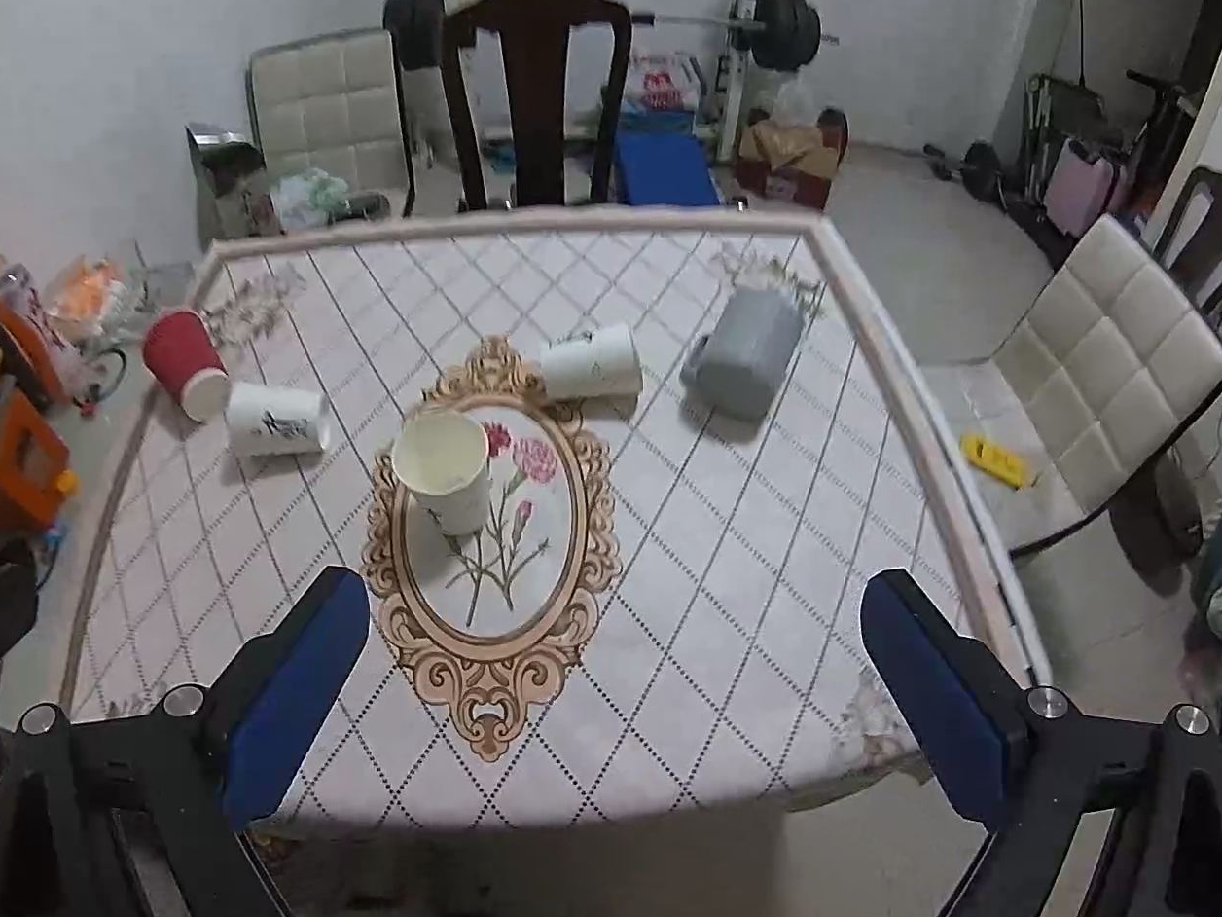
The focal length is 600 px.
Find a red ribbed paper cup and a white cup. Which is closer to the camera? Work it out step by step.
Red ribbed paper cup: pixel (177, 348), depth ≈ 50.8 cm
White cup: pixel (442, 449), depth ≈ 43.5 cm
Compare the depths: 43.5 < 50.8
Closer to the camera: white cup
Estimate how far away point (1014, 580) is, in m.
0.459
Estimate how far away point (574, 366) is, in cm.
54.1
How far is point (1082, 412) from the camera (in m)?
0.847
